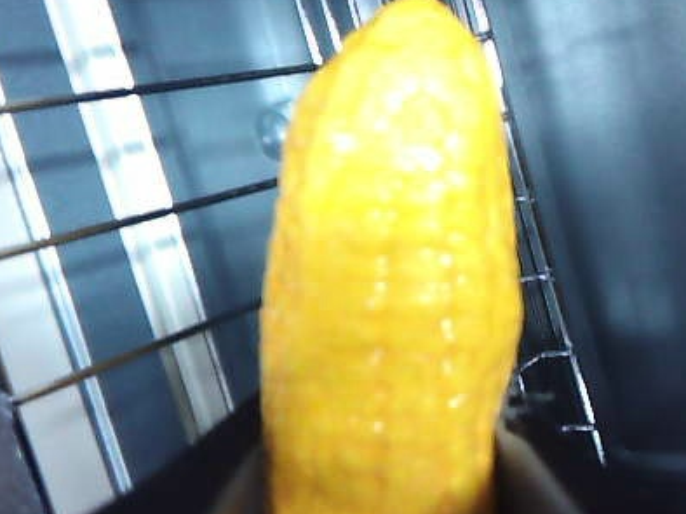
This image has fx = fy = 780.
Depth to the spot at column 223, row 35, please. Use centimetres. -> about 24.9 cm
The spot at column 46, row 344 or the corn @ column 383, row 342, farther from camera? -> the spot at column 46, row 344
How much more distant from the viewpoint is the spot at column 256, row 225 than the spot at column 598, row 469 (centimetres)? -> about 14.9 cm
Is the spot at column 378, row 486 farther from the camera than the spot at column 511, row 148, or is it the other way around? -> the spot at column 511, row 148
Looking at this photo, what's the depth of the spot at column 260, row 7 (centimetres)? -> about 26.0 cm
